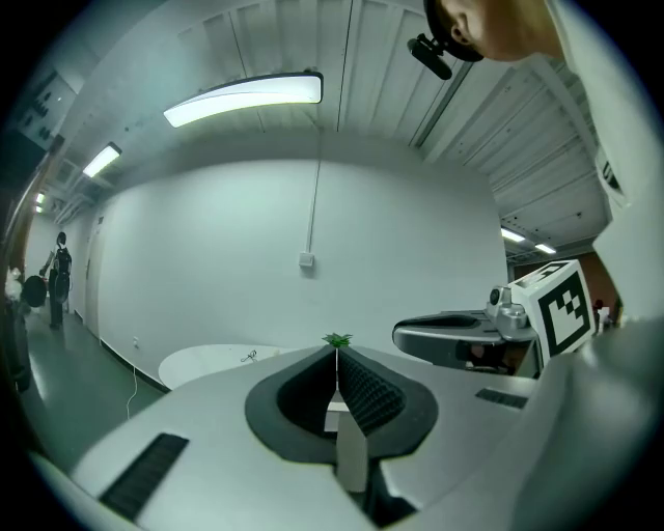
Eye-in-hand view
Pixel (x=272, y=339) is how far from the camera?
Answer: 0.937 m
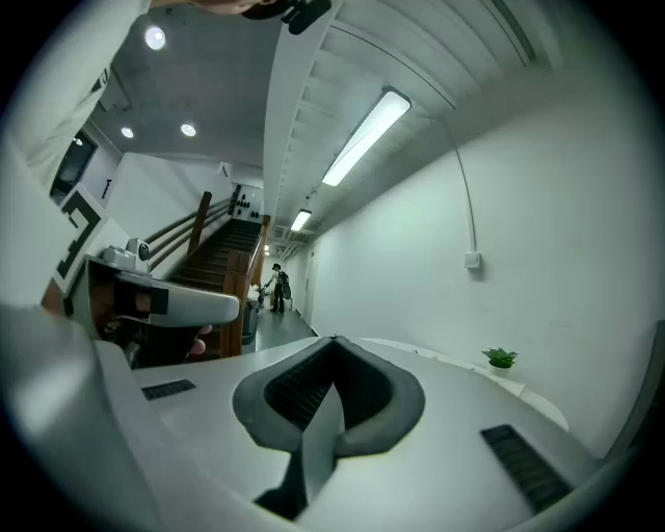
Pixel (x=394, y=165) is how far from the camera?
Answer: 1.452 m
